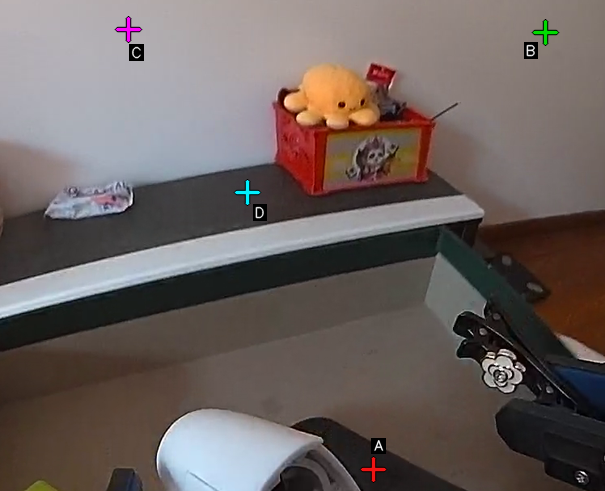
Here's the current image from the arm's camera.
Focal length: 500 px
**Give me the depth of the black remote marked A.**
Approx. 17.0 cm

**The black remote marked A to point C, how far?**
Approx. 103.1 cm

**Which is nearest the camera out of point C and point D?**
Point C

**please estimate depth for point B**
Approx. 143.1 cm

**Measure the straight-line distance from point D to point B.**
Approx. 119.1 cm

